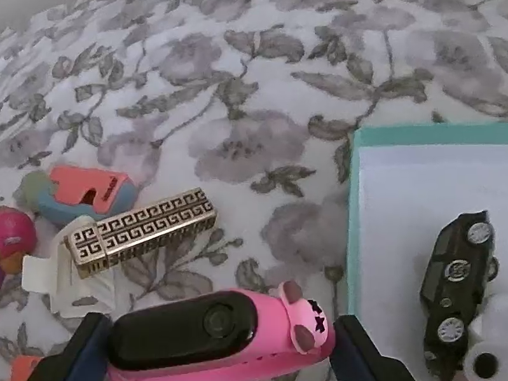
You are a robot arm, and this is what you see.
Which way the flowered cloth at 233,81 moves to reach the gold patterned bar, left or right in the image: left.
the on-screen vertical direction for getting the flowered cloth at 233,81 to the gold patterned bar is down
